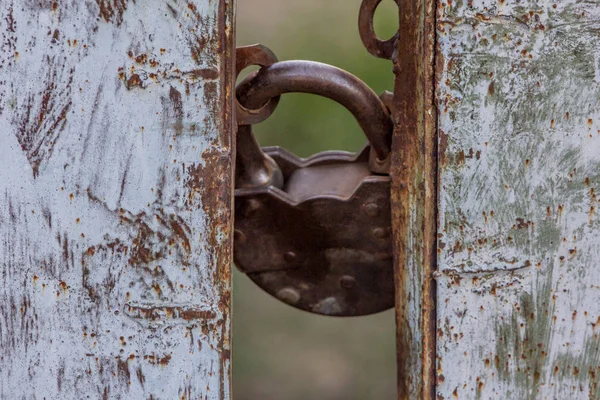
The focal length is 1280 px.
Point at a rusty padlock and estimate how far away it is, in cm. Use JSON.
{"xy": [314, 199], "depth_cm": 62.9}
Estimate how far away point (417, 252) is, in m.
0.584
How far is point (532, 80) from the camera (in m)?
0.568
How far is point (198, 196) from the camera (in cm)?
56.4
